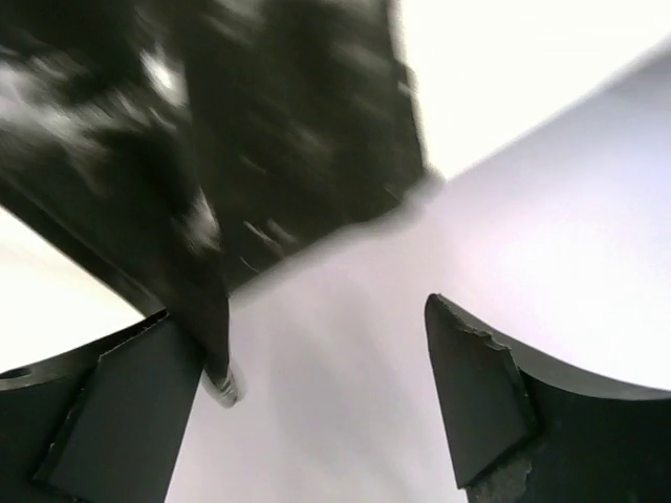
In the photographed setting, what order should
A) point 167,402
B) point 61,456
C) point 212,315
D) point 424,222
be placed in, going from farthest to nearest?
point 424,222 → point 212,315 → point 167,402 → point 61,456

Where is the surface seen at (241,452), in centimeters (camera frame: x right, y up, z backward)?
(-4.6, -9.5, -19.9)

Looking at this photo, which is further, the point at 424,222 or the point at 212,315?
the point at 424,222

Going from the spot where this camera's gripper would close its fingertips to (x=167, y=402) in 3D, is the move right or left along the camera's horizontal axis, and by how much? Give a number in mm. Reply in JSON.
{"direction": "left", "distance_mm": 39}

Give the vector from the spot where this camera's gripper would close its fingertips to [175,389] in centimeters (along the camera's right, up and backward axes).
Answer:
(-3.9, -2.0, 3.4)

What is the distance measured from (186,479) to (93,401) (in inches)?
5.77

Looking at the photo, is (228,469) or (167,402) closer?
(167,402)

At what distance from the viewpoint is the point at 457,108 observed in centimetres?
20.8

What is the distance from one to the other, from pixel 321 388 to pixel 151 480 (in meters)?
0.11

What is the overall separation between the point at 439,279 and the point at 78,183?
0.17 meters

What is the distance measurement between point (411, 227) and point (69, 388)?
0.20 m

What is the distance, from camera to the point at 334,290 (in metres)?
0.23

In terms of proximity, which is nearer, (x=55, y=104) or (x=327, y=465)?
(x=55, y=104)

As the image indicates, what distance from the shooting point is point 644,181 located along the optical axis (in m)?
0.23

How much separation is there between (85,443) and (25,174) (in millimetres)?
90

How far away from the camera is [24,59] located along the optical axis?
0.372ft

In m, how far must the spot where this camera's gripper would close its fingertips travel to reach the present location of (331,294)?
0.08

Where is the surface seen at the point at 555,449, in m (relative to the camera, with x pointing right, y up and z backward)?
(0.036, -0.031, -0.066)

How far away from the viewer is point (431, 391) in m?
0.20

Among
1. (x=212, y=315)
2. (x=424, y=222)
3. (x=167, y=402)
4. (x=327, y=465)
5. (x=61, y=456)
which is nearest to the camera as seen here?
(x=61, y=456)

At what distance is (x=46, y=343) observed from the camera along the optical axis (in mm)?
184

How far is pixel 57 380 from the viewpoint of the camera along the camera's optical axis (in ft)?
0.23

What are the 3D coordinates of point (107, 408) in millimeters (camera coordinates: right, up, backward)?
(-45, -30, -80)

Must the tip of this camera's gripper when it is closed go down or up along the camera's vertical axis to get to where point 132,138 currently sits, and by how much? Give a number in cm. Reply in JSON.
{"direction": "up", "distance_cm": 5.5}

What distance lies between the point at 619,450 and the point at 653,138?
0.27m

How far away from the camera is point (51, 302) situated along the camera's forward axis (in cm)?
17.1

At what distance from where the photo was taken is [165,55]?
126 mm
